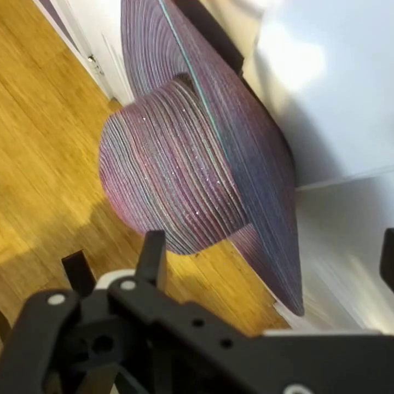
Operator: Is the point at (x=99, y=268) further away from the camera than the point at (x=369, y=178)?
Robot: Yes
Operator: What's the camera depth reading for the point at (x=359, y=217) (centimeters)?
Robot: 30.8 cm
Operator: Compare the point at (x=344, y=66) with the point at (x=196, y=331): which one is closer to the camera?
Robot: The point at (x=196, y=331)
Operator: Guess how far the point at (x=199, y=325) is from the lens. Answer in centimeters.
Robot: 9.0 cm
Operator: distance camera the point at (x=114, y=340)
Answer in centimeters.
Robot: 11.5 cm
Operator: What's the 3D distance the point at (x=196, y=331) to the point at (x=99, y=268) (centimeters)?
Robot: 131.3 cm
